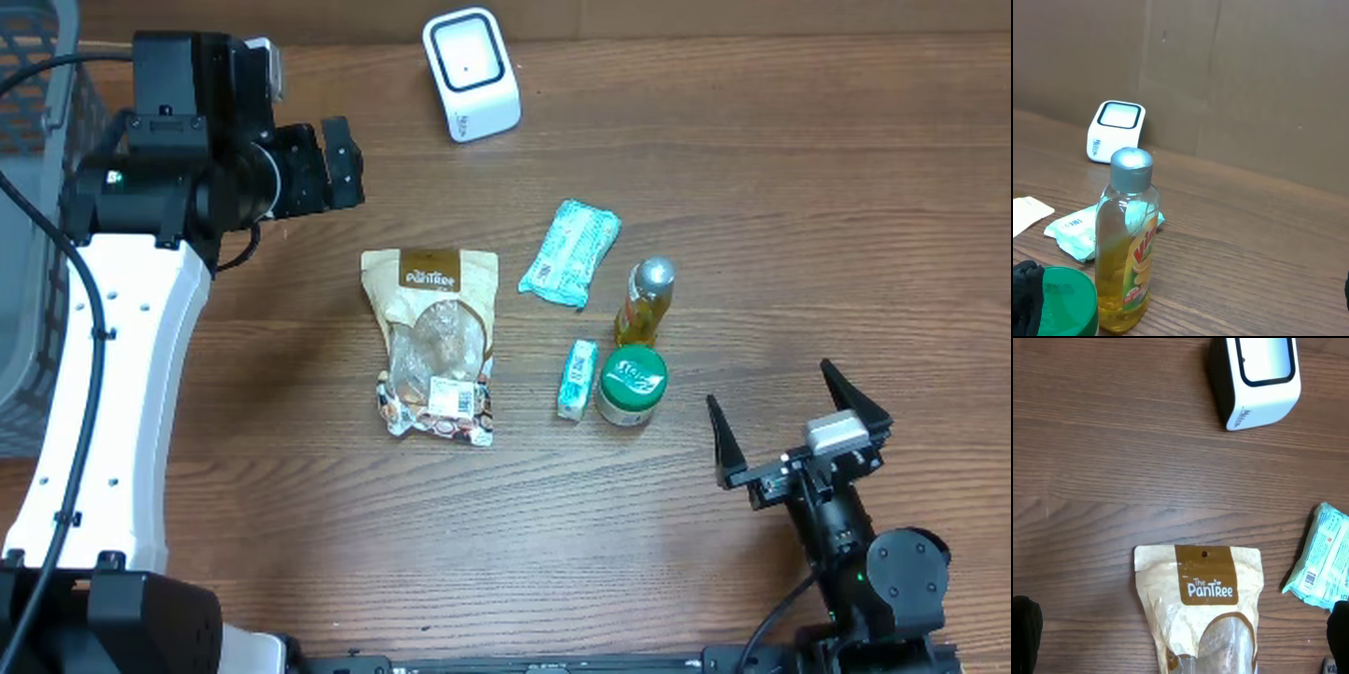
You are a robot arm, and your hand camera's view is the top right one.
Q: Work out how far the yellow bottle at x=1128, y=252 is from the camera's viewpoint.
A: 0.24 meters.
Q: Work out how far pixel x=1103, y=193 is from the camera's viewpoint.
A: 0.24 meters.
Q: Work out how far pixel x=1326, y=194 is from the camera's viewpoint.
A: 0.57 meters.
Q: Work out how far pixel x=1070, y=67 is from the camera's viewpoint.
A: 0.69 meters.
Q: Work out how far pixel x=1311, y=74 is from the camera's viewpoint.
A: 0.53 meters.
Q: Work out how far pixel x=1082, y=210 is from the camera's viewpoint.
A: 0.39 meters.
